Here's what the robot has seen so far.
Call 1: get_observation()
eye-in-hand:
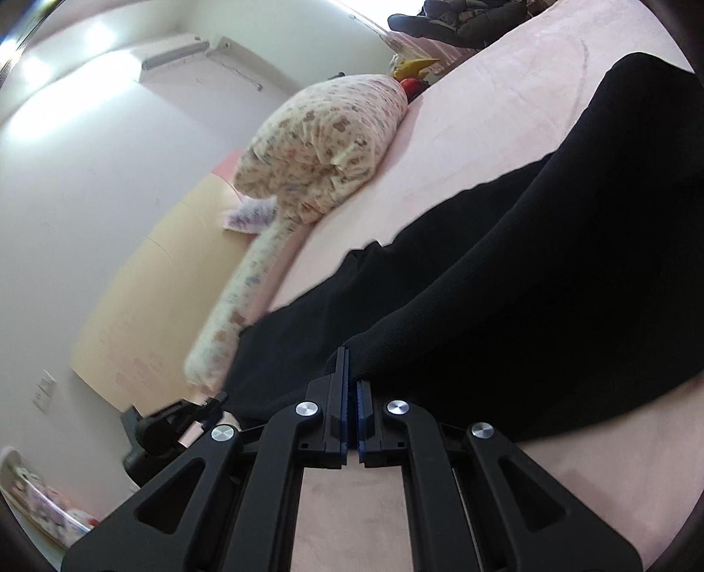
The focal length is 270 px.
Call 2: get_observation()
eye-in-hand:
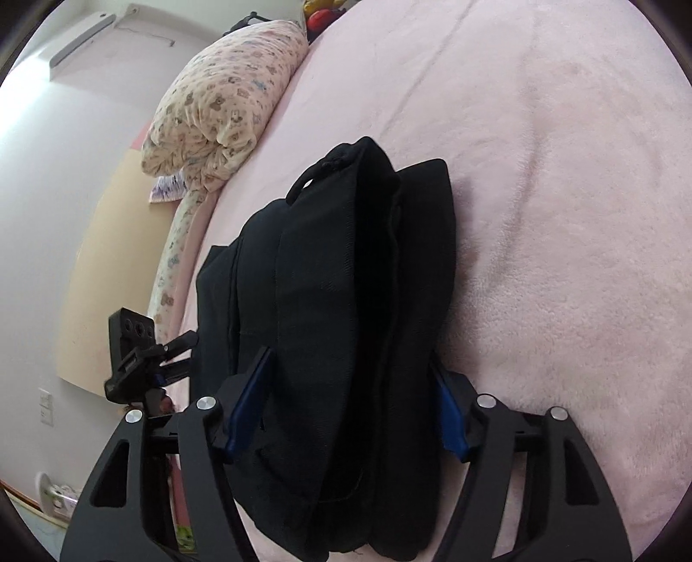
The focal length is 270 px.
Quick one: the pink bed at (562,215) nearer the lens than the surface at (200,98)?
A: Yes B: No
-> A
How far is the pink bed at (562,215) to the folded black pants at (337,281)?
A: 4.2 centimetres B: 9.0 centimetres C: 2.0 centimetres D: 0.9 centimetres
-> B
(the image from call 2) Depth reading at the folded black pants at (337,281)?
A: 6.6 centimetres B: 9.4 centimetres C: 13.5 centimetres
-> B
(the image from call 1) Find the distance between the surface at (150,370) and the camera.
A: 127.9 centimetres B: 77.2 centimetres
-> B
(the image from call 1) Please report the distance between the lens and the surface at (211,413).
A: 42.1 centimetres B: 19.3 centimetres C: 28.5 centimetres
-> C
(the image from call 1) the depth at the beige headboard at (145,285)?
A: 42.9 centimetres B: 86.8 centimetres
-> B
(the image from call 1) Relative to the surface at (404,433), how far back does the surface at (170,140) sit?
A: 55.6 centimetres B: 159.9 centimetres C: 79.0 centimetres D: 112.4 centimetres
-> D
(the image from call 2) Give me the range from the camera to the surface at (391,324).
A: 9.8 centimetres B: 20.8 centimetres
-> A
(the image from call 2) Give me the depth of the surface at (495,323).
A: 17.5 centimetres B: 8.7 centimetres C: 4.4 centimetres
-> B
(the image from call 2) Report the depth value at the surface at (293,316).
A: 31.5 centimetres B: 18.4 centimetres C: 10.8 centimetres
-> C
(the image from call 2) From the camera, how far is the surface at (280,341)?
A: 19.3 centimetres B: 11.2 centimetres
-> B
